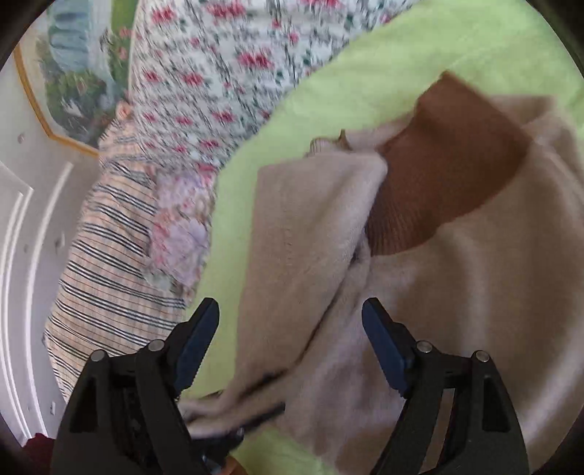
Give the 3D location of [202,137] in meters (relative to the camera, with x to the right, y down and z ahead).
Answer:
(-0.212, -0.254, 0.477)

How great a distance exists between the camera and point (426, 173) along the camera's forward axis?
0.417 ft

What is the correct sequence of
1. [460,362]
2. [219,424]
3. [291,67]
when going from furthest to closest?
[291,67] > [219,424] > [460,362]

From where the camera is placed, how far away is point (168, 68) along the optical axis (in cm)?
26.6

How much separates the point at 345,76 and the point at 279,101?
0.16m

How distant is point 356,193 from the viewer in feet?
0.48

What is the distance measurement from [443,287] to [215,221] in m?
0.57

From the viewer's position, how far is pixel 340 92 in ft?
0.73

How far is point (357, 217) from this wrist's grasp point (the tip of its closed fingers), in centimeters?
7.1

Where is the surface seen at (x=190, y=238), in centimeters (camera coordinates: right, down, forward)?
(-30.6, -1.1, 64.8)

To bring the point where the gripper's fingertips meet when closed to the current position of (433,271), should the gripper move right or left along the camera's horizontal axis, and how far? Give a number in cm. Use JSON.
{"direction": "right", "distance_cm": 9.1}

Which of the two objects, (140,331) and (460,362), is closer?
(460,362)

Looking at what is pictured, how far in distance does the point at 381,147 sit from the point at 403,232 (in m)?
0.07

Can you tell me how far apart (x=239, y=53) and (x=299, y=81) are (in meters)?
0.11

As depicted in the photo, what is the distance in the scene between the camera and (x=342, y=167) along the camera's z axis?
0.541 feet

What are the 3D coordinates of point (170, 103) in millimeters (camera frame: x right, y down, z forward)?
(-254, -293, 363)

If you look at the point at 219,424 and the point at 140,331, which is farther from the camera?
the point at 140,331

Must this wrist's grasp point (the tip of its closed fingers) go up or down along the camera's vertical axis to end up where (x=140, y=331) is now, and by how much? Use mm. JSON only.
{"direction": "down", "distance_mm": 259}

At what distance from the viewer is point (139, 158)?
0.61 m

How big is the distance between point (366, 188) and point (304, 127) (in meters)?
0.19

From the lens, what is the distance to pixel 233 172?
0.51 m

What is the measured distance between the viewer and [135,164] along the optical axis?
2.006ft

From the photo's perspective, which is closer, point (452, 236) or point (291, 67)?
point (452, 236)

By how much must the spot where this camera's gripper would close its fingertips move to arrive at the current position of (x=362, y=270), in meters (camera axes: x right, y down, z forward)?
(0.052, -0.015, 0.027)

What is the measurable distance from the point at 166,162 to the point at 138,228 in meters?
0.25

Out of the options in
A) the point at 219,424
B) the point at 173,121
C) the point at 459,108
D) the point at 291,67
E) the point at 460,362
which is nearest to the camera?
the point at 460,362

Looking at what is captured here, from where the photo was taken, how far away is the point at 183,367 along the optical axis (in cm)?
6.8
